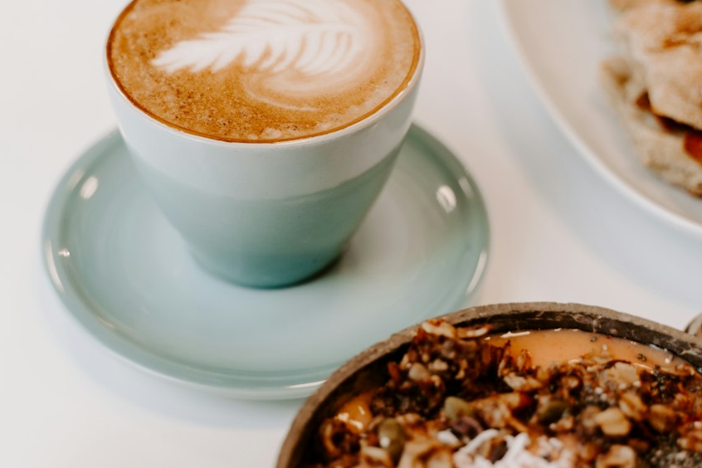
Q1. How long is the light blue saucer, measured along its longest visible side? Reply in plain English.
A1. From one end to the other, the light blue saucer is roughly 139mm.

Q2. Depth of the rim of cup at (297, 138) from the viewer? Reply in plain English.
A2. From the lens, the rim of cup at (297, 138) is about 442mm away.

Q3. How far off is the light blue ceramic cup at (265, 187) from whoever took this picture? Reply in plain English.
A3. The estimated depth of the light blue ceramic cup at (265, 187) from the camera is 449mm.

Q4. How far does the light blue saucer at (260, 324) sit from the light blue ceramic cup at (265, 187)? Reply in plain English.
A4. From the light blue ceramic cup at (265, 187) to the light blue saucer at (260, 324) it is 55mm.

Q5. I'd like the distance from the camera to the light blue saucer. Reply in plain English.
A5. From where the picture was taken, the light blue saucer is about 484mm away.

